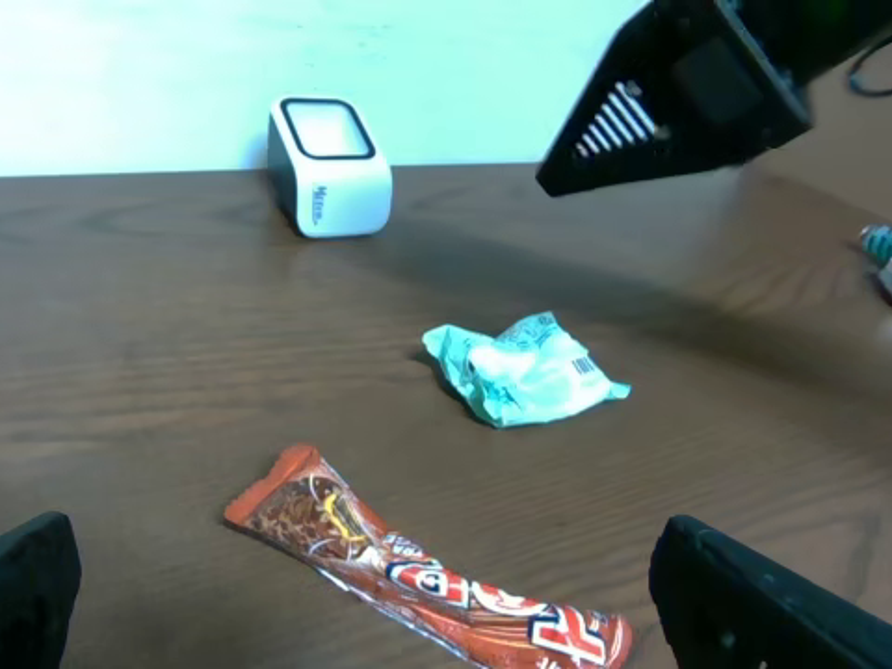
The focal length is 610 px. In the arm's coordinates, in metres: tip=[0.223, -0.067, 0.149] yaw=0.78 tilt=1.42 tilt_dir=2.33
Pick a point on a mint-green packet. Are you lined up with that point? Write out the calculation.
Mint-green packet: pixel (524, 372)
Where the gripper would land if it went straight down: below the picture
Offset right in the picture ≈ 0.125 m
Offset up in the picture ≈ 0.238 m
Picture right, in the arm's axes = (cos(yaw), sin(yaw)) = (cos(0.78), sin(0.78)) = (0.711, 0.703)
Picture up, in the arm's axes = (-sin(yaw), cos(yaw)) = (-0.703, 0.711)
Move = offset right × picture right + offset up × picture up = 0.125 × (0.711, 0.703) + 0.238 × (-0.703, 0.711) = (-0.078, 0.257) m
Goal = tip + move = (0.223, -0.067) + (-0.078, 0.257) = (0.145, 0.190) m
Distance to move = √((-0.078)² + 0.257²) = 0.269 m
Lined up (within 0.02 m)? 0.269 ≥ 0.02, so no
